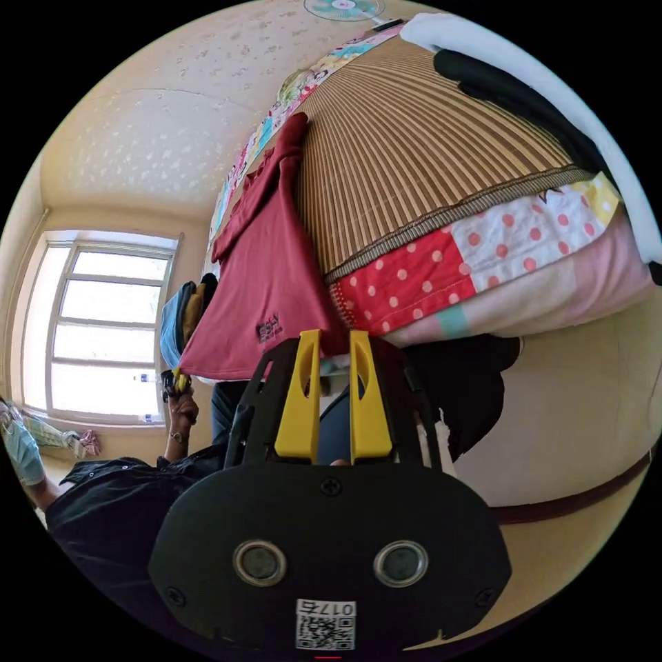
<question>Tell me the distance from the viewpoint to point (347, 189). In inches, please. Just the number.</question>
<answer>8.3</answer>
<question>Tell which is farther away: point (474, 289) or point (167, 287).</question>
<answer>point (167, 287)</answer>
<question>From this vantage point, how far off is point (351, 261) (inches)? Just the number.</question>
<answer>7.8</answer>
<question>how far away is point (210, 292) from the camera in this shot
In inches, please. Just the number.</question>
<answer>29.7</answer>
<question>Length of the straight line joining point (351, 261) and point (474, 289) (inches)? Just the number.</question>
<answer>4.9</answer>
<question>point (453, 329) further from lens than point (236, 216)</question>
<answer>no</answer>
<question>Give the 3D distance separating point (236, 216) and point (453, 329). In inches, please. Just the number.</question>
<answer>29.9</answer>
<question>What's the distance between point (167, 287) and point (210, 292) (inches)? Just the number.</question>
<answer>61.7</answer>
